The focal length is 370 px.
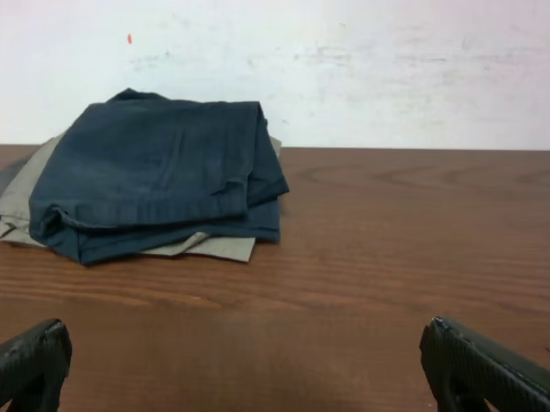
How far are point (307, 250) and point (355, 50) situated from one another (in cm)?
32.3

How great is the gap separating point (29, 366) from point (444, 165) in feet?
1.961

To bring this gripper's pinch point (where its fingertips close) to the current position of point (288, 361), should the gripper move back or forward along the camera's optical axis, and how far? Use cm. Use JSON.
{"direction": "forward", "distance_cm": 18.6}

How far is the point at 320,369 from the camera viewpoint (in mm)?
277

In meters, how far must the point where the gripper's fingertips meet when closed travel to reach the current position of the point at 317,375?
0.203

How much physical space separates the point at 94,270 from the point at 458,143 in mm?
573

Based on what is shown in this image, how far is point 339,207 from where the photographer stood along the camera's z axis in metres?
0.467

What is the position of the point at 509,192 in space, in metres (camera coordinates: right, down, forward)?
(0.308, -0.018, 0.512)

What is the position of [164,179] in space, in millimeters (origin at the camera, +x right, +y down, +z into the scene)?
(-120, -29, 394)

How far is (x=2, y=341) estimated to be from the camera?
280 millimetres

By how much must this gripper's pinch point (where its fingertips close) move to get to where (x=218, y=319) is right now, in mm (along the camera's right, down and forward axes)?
(-40, 62, 215)

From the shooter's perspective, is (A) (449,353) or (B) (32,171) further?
(B) (32,171)

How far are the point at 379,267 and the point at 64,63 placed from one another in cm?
54.0

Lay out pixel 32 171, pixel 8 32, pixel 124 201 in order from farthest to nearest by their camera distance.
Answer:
pixel 8 32, pixel 32 171, pixel 124 201

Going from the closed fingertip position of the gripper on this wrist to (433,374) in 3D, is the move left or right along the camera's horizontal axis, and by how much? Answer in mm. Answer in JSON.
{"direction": "right", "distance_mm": 46}

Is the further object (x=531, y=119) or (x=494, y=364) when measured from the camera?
(x=531, y=119)

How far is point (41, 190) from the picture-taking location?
13.45 inches

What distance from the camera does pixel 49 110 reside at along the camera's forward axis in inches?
23.05

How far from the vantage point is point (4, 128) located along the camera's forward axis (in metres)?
0.601

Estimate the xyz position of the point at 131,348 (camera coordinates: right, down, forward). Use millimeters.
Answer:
(-112, 111, 282)

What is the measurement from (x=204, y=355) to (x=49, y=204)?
19.0 centimetres

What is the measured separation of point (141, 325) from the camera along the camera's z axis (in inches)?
11.86

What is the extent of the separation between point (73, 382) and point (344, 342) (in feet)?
0.669

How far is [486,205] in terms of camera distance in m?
0.484

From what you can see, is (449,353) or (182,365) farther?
(182,365)

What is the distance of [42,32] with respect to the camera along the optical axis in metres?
0.524

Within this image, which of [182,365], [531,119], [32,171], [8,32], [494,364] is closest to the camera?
[494,364]
